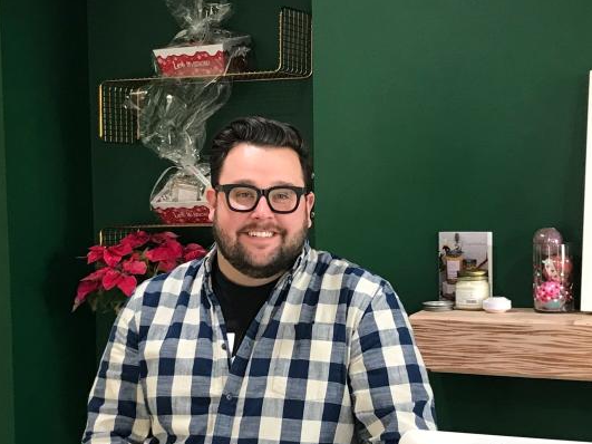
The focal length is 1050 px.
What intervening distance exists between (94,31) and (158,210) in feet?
2.88

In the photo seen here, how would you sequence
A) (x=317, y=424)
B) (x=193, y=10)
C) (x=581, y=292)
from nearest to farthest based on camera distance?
(x=317, y=424)
(x=581, y=292)
(x=193, y=10)

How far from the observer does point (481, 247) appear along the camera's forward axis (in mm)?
3027

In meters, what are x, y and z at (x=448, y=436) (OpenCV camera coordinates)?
(0.23, 0.32, 1.58)

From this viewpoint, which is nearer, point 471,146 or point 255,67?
point 471,146

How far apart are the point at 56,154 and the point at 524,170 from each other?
1.83 meters

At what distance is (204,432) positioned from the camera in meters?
2.21

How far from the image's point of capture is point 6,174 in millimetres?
3714

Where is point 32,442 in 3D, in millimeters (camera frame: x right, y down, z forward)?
(-962, 805, 3807)

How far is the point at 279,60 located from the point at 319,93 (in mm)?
583

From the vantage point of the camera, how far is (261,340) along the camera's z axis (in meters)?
2.23

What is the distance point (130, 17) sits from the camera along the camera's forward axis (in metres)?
4.09

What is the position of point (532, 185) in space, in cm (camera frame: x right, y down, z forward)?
(67, -10, 300)

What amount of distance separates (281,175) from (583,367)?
3.32 feet

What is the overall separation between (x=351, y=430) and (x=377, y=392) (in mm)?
119

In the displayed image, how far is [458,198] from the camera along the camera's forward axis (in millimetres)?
3081

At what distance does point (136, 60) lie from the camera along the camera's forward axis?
4.08 meters

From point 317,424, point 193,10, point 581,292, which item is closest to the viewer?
point 317,424

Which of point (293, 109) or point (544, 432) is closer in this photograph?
point (544, 432)

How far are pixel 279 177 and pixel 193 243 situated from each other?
177 cm

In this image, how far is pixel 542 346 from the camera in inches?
108

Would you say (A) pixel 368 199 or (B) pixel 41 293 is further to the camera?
(B) pixel 41 293

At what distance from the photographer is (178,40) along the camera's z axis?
3755mm
